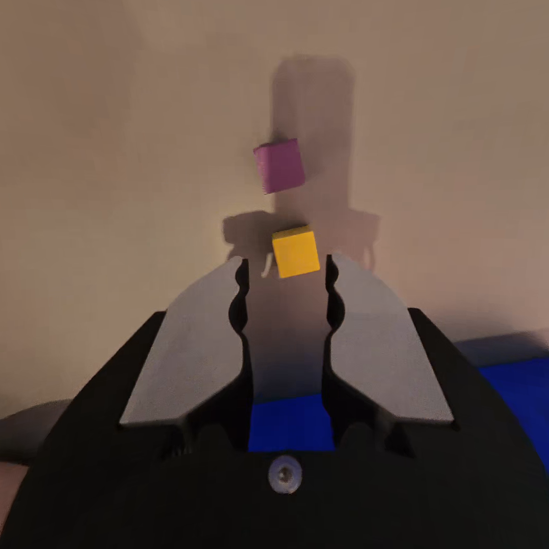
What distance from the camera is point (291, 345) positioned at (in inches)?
8.67

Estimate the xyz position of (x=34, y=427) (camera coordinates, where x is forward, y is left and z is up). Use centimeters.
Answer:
(24.4, 19.3, -12.4)

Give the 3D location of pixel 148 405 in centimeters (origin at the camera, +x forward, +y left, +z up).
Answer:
(6.7, 2.9, -3.0)

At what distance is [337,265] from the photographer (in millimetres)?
117

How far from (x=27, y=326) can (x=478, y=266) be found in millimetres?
328

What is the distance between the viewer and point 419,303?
209 mm

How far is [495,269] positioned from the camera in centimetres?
20.0

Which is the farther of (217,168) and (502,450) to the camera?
(217,168)

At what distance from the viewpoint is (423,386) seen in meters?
0.067

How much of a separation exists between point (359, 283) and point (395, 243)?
0.350 ft

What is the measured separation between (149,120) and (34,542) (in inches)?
7.39

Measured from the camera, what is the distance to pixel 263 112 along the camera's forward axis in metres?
0.172

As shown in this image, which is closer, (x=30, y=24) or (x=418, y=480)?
(x=418, y=480)

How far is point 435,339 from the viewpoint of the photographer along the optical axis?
0.264 ft

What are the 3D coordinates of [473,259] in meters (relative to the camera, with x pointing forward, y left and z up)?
(0.198, -0.144, 0.011)

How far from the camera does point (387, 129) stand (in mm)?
173

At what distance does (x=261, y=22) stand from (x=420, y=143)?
0.377 ft

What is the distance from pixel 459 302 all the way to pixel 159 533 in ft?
0.747

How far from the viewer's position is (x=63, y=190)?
0.187m

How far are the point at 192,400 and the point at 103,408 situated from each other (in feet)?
0.064

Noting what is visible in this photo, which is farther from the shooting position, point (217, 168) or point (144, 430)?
point (217, 168)
